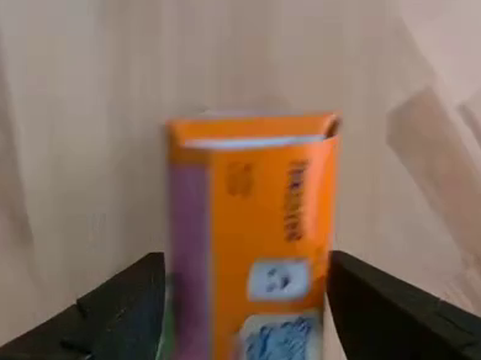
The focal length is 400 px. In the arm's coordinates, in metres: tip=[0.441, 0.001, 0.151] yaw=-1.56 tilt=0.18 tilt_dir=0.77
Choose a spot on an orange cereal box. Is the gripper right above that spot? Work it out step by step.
Orange cereal box: pixel (252, 248)
Where the gripper would land: (252, 267)
Offset right in the image ≈ 0.001 m
Offset up in the image ≈ 0.011 m
Image right, in the arm's axes = (cos(yaw), sin(yaw)) = (cos(-1.56), sin(-1.56)) = (0.011, -1.000)
Image up, in the arm's axes = (-sin(yaw), cos(yaw)) = (1.000, 0.011)
Move = offset right * image right + offset up * image up = 0.001 * (0.011, -1.000) + 0.011 * (1.000, 0.011) = (0.011, -0.001) m
Target = tip + move = (0.441, 0.001) + (0.011, -0.001) = (0.452, 0.000) m
Length of the move = sqrt(0.011^2 + (-0.001)^2) = 0.011 m
Lined up (within 0.02 m)? 0.011 < 0.02, so yes
